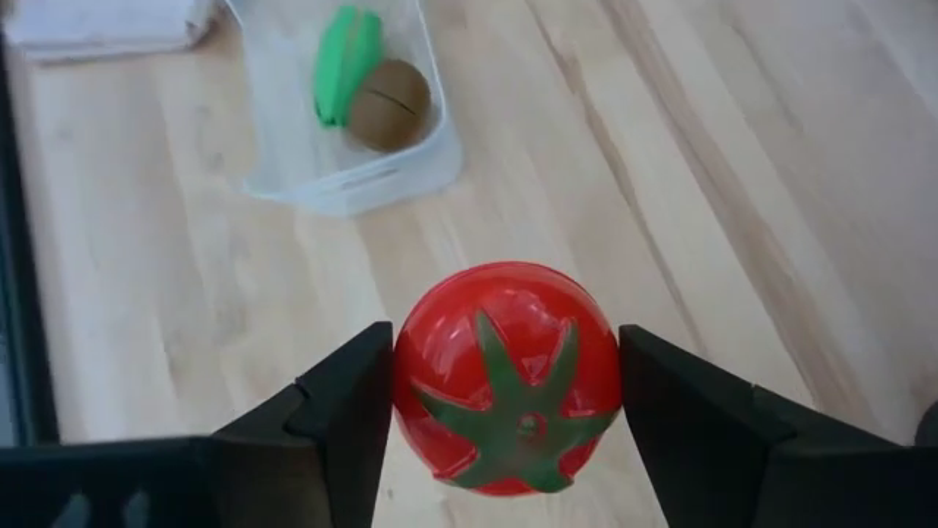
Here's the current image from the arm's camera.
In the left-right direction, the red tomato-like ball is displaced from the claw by 4 millimeters to the left.
